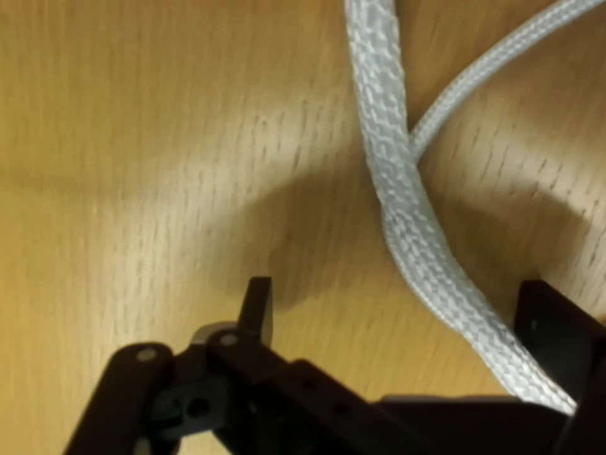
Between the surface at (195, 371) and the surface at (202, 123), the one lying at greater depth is the surface at (202, 123).
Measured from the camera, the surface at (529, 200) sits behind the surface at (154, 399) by 4.9 centimetres.
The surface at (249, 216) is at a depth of 15.7 centimetres.
